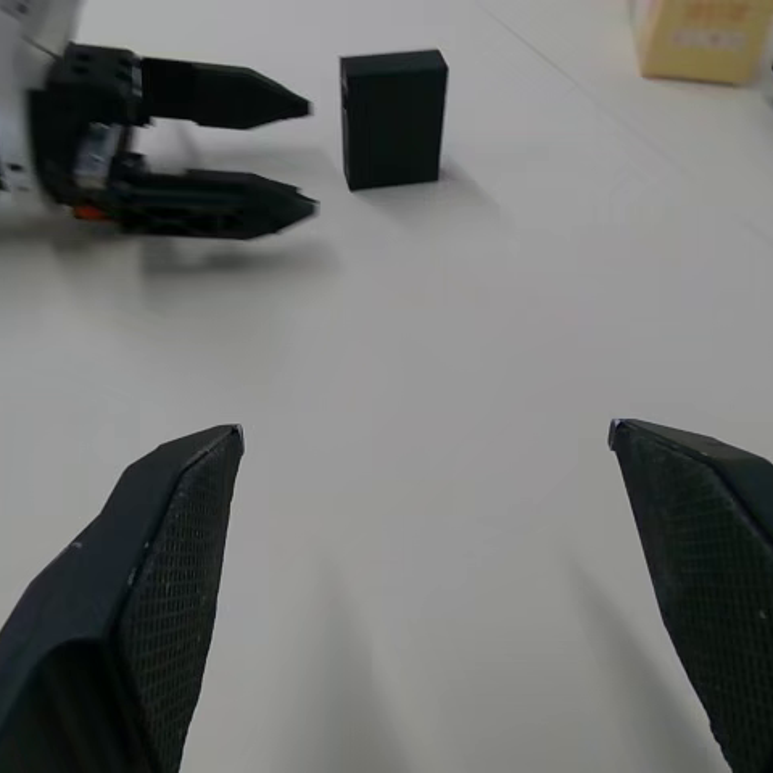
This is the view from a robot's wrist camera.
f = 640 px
From this photo, how wide is the box at (x=392, y=118)? Roughly is fine.
Answer: That'd be about 5 cm.
Depth of the box at (x=392, y=118) from the viewer? Roughly is fine.
Answer: Somewhere near 29 cm.
